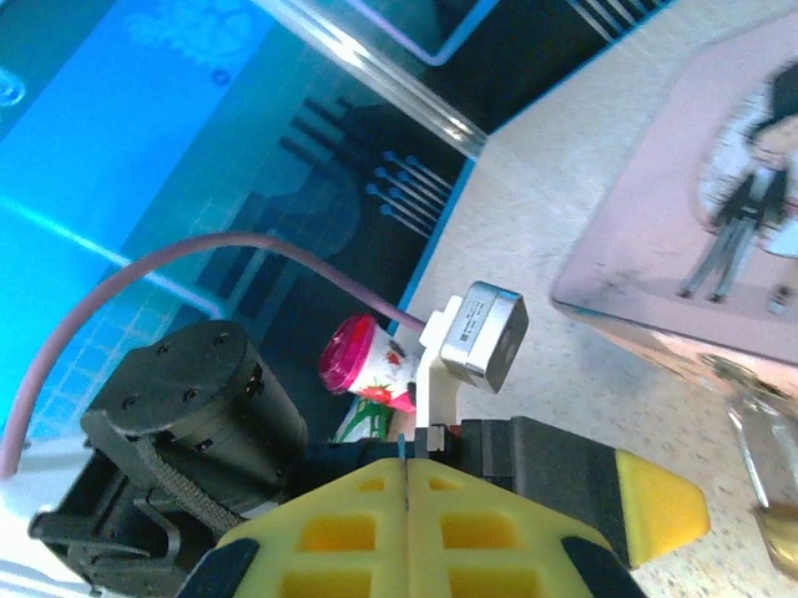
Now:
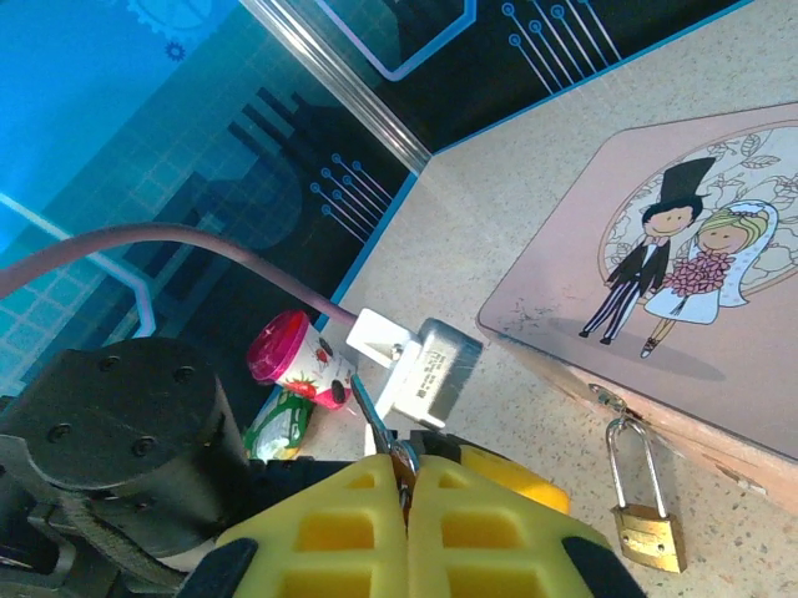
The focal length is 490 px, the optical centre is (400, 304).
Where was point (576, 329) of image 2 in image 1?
[675, 289]
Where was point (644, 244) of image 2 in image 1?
[753, 172]
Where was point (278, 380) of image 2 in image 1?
[351, 388]
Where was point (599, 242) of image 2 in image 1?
[690, 182]
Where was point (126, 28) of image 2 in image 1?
[174, 64]
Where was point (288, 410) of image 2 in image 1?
[367, 418]
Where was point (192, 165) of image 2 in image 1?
[249, 185]
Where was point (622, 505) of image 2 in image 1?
[765, 504]
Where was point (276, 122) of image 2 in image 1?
[324, 130]
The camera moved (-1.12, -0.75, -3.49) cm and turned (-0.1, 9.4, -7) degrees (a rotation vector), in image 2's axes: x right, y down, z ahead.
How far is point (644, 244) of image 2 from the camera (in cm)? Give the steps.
Same point in image 1: (753, 172)
Lens distortion: small
Without the rotation = (753, 172) rotated by (0.1, -9.4, 7) degrees = (655, 219)
Shift in y = 219 - 244 = -25 px
Pixels from centre = 219 - 304 = -85 px
Depth = (focal length × move down - pixels from centre × move ahead) / shift = (490 × (-0.75) - (-85) × (-3.49)) / (-25) = (-367.5 - 296.65) / (-25) = -664.15 / (-25) = 26.6 cm
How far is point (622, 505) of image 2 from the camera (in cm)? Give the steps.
Same point in image 1: (765, 504)
Lens distortion: small
Without the rotation = (765, 504) rotated by (0.1, -9.4, 7) degrees = (629, 519)
Shift in y = 519 - 505 = 14 px
Pixels from centre = 519 - 304 = 215 px
Depth = (focal length × move down - pixels from centre × move ahead) / shift = (490 × (-0.75) - 215 × (-3.49)) / 14 = (-367.5 - (-750.35)) / 14 = 382.85 / 14 = 27.3 cm
